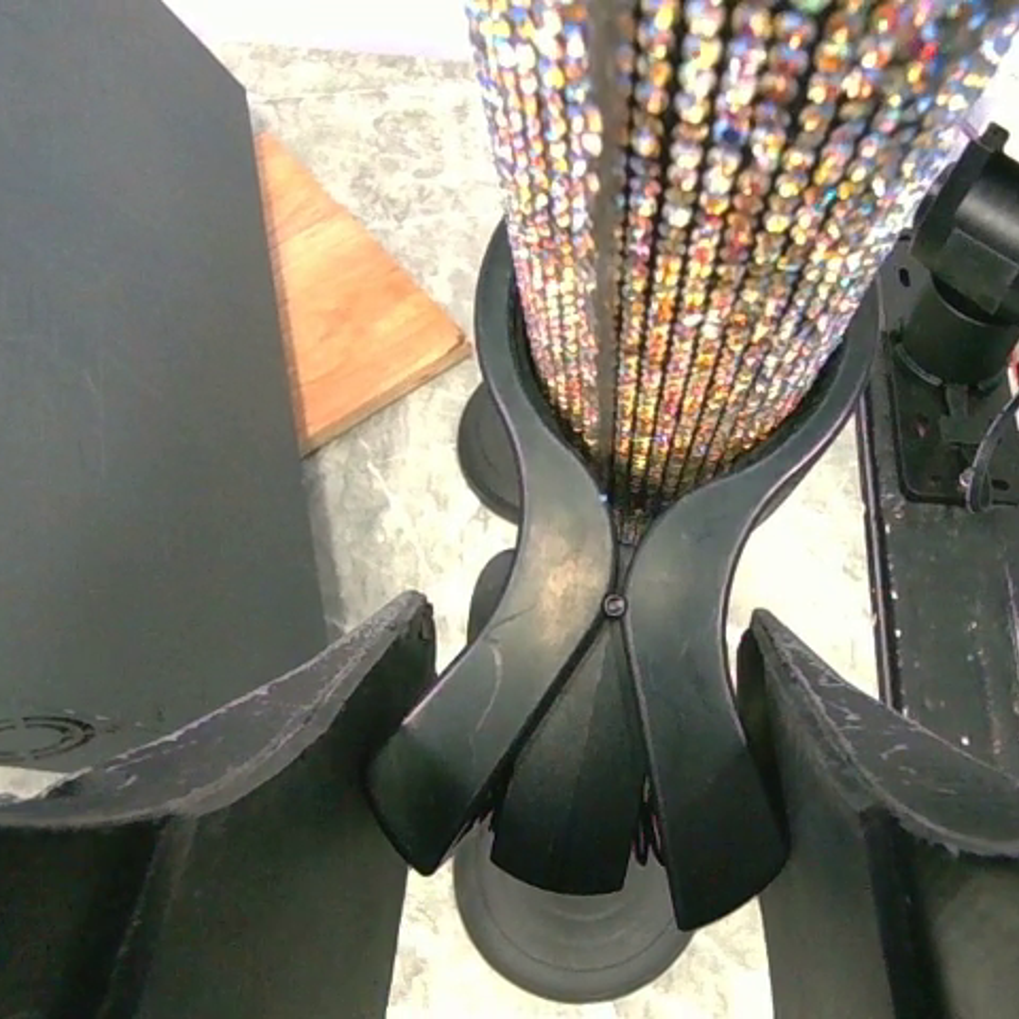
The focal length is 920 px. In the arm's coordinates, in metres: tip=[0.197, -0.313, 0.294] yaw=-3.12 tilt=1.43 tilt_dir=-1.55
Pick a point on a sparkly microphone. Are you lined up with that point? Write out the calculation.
Sparkly microphone: pixel (722, 136)
Spot straight below the gripper: (592, 622)
Offset right in the picture ≈ 0.009 m
Offset up in the picture ≈ -0.005 m (measured in the arm's xy plane; from this camera angle, the point appears above the landing spot)
Picture right, in the arm's axes = (cos(yaw), sin(yaw)) = (cos(-3.12), sin(-3.12)) = (-1.000, -0.022)
Picture up, in the arm's axes = (-sin(yaw), cos(yaw)) = (0.022, -1.000)
Move = offset right × picture right + offset up × picture up = 0.009 × (-1.000, -0.022) + (-0.005) × (0.022, -1.000) = (-0.009, 0.005) m
New position = tip + move = (0.197, -0.313) + (-0.009, 0.005) = (0.188, -0.308) m
Length of the move = √((-0.009)² + 0.005²) = 0.010 m
Lined up (within 0.02 m)? 0.010 < 0.02, so yes
